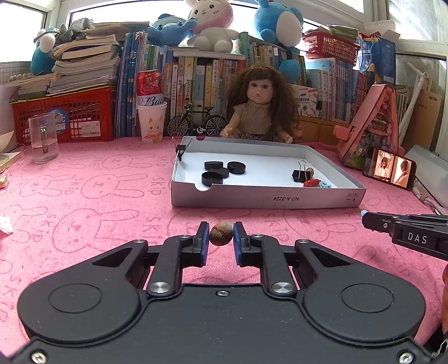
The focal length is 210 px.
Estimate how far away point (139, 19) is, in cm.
57.6
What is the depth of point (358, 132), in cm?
45.6
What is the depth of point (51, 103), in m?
0.427
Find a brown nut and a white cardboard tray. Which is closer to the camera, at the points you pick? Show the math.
Brown nut: at (221, 233), depth ≈ 14.3 cm
White cardboard tray: at (266, 197), depth ≈ 26.8 cm
Comparison: 14.3 < 26.8
Closer: brown nut
